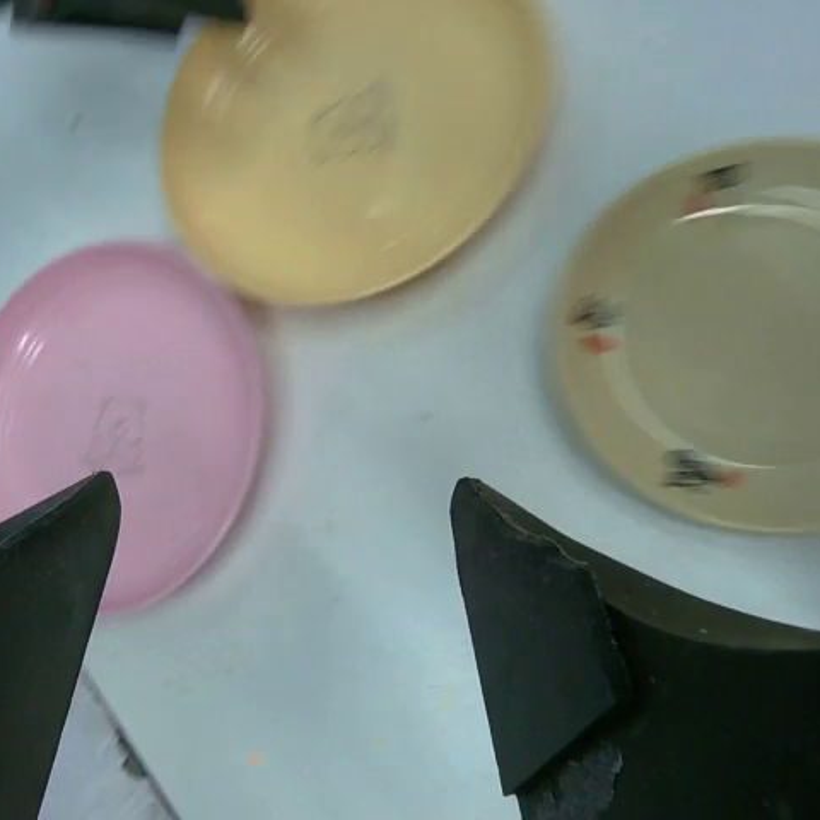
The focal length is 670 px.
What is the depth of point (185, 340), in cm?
35.9
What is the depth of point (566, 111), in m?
0.303
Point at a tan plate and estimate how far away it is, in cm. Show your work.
Location: (347, 137)
Endpoints: (163, 152), (533, 152)
Size in pixels = 533 - 163 = 370 px
Physical size ~ 18.9 cm
Depth = focal length * physical size / size in pixels = 670 * 18.9 / 370 = 34.2 cm
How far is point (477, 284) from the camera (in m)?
0.307
